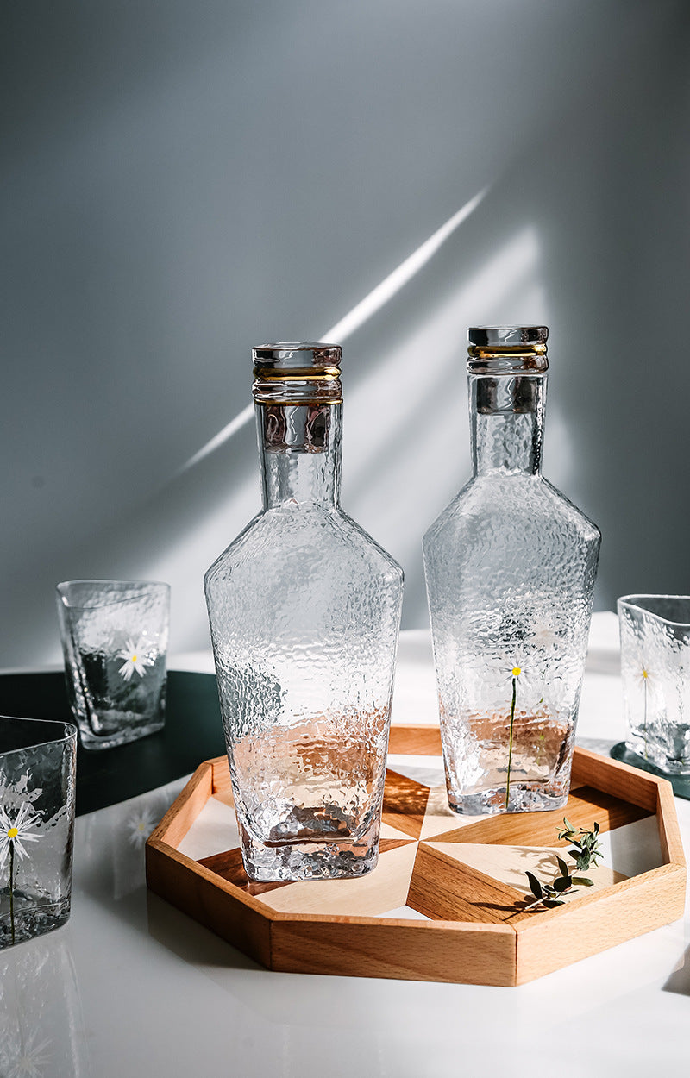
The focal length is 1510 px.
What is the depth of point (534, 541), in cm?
78.2
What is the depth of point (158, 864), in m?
0.73
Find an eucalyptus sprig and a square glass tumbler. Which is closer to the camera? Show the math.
Eucalyptus sprig: pixel (565, 875), depth ≈ 70.7 cm
Square glass tumbler: pixel (116, 658), depth ≈ 98.3 cm
Compare the depths: 70.7 < 98.3
Answer: eucalyptus sprig
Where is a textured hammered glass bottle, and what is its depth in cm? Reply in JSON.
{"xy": [304, 637], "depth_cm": 70.8}
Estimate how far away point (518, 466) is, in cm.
79.4
